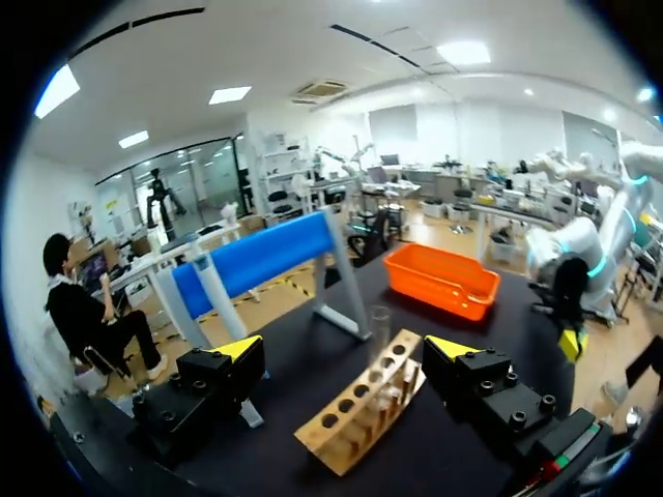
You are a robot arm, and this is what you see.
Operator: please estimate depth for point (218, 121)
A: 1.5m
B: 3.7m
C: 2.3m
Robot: B
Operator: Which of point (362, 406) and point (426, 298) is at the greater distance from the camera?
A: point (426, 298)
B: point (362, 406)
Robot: A
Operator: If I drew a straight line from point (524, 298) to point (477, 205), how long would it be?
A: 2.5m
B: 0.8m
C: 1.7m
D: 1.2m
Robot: D
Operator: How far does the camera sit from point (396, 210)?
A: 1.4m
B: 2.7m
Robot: B
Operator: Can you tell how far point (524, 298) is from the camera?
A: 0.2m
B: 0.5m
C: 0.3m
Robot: B
